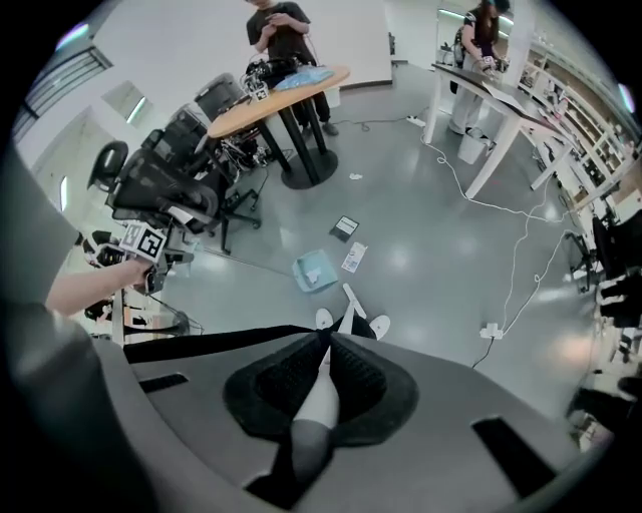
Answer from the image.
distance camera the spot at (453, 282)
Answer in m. I'd say 0.810 meters.
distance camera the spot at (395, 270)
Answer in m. I'd say 0.926 meters.
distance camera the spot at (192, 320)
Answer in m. I'd say 1.215 meters.
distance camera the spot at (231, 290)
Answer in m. I'd say 1.184 meters.
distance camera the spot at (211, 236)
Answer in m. I'd say 1.451 meters.
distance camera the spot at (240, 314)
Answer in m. I'd say 1.098 meters.
